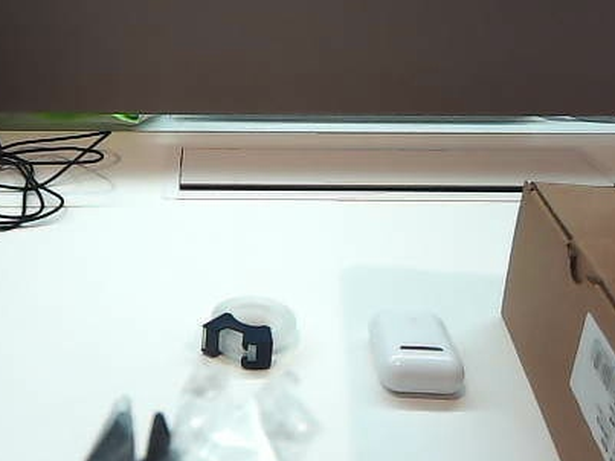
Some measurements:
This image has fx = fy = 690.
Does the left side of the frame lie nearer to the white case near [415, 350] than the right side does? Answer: no
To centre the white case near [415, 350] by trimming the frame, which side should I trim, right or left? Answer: left
